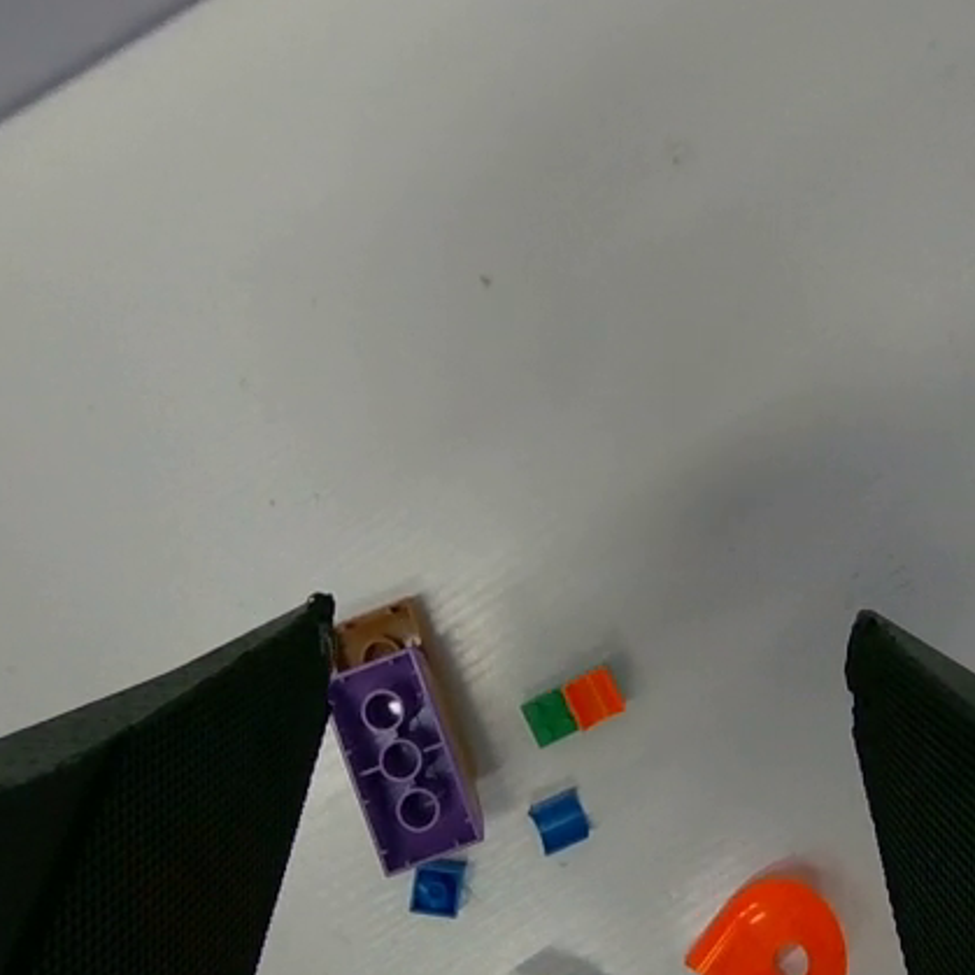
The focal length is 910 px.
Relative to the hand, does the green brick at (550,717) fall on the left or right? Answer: left
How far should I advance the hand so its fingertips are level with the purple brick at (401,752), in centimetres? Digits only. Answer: 4.1
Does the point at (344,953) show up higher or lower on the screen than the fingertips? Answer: lower
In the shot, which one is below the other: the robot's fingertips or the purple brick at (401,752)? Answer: the purple brick at (401,752)
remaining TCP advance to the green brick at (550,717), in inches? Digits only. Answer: 2.3
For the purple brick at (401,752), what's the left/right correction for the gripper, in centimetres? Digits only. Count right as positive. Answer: -6.4
